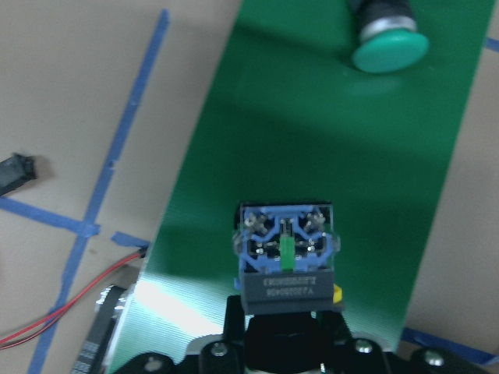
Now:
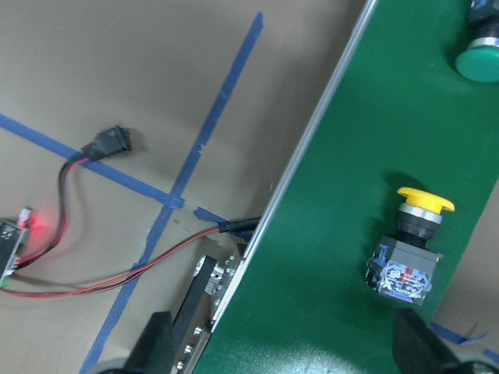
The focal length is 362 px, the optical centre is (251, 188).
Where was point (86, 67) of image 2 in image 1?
out of view
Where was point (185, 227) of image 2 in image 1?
[103, 257]
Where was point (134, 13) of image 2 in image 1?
[31, 37]
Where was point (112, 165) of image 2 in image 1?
[19, 198]
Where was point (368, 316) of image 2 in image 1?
hidden
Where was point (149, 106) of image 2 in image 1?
[53, 128]
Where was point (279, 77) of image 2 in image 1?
[192, 73]
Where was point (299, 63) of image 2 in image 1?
[212, 54]
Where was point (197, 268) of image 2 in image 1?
[99, 302]
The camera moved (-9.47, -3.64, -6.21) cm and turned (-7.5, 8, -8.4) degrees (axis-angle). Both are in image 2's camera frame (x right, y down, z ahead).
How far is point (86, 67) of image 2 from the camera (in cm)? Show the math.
Match in image 1: out of view, so can't triangulate
Depth by eye ~ 30.5 cm
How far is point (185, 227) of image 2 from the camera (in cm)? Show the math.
Match in image 1: (103, 257)
Lens distortion: small
With the camera's turn undone = (103, 257) rotated by (7.5, -8, 8.4) degrees = (37, 185)
Disparity in x = 37 - 185 = -148 px
Pixels from centre = 37 - 251 = -214 px
Depth = (focal length * move right - pixels from centre * move ahead) / disparity = (362 * (-9.47) - (-214) * (-6.21)) / (-148) = (-3428.14 - 1328.94) / (-148) = -4757.08 / (-148) = 32.1 cm
